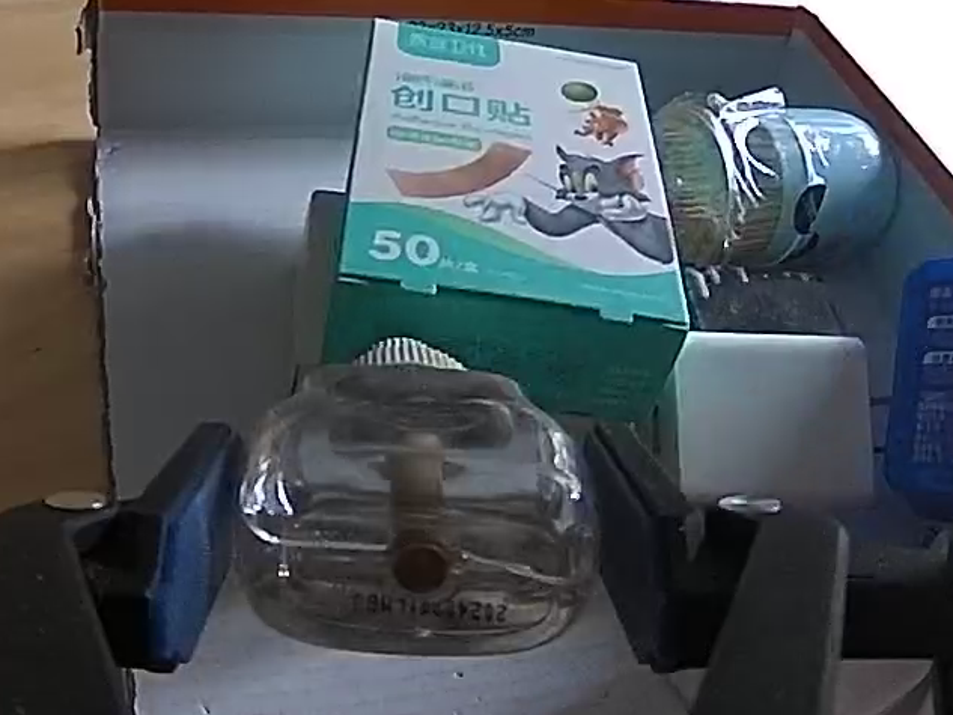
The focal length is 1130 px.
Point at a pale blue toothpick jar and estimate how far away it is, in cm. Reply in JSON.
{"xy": [785, 170], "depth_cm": 28.8}
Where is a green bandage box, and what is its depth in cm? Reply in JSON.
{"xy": [514, 208], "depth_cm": 23.1}
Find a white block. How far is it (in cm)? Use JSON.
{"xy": [770, 411], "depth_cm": 23.2}
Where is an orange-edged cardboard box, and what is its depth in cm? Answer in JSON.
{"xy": [203, 247], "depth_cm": 29.1}
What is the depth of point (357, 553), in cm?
12.1
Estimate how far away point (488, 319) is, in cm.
21.3
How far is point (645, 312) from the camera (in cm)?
21.3
